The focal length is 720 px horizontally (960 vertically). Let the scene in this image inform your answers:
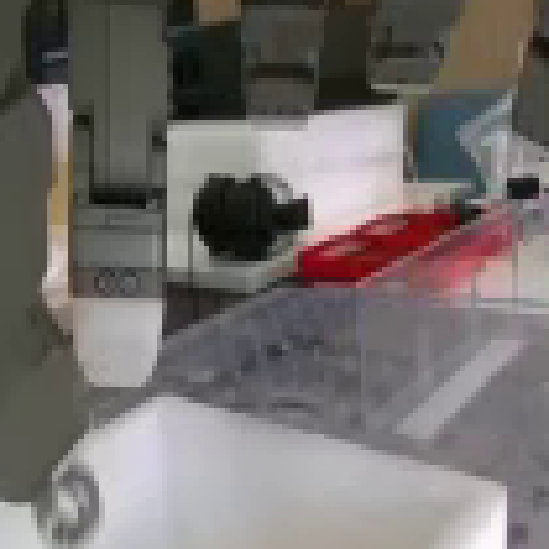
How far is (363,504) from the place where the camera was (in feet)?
0.50

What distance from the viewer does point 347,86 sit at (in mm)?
1335

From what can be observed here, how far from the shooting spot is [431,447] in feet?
1.00

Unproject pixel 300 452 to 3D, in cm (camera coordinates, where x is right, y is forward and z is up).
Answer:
(0.6, 16.2, -3.1)

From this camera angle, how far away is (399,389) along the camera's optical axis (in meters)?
0.32

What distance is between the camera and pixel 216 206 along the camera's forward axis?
1045 mm

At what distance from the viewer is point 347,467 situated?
155 millimetres

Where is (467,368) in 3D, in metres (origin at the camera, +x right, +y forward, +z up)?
(0.079, 0.296, -0.030)

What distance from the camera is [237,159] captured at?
1.25 metres

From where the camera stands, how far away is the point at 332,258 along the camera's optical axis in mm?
908

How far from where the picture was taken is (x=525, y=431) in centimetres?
28.6
